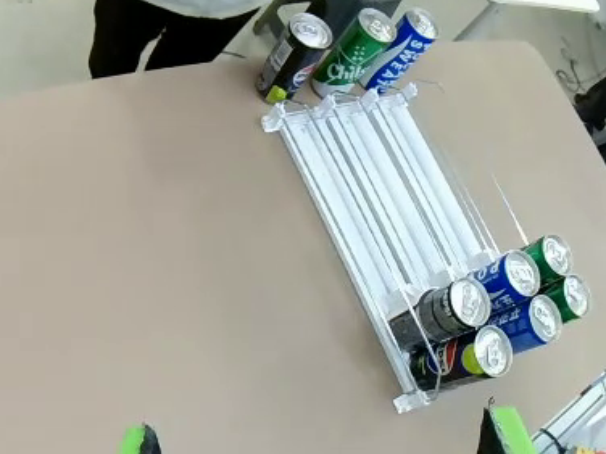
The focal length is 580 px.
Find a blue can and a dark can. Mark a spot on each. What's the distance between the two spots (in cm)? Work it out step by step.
Blue can: pixel (415, 31), depth ≈ 68.1 cm
Dark can: pixel (450, 309), depth ≈ 54.8 cm
Difference in the image plane ≈ 33.9 cm
Depth difference = 68.1 - 54.8 = 13.3 cm
Straight-line distance = √(difference in the image plane² + depth difference²) = √(33.9² + 13.3²) = 36.4 cm
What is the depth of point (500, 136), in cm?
87.6
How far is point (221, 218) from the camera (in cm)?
61.7
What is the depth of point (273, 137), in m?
0.681
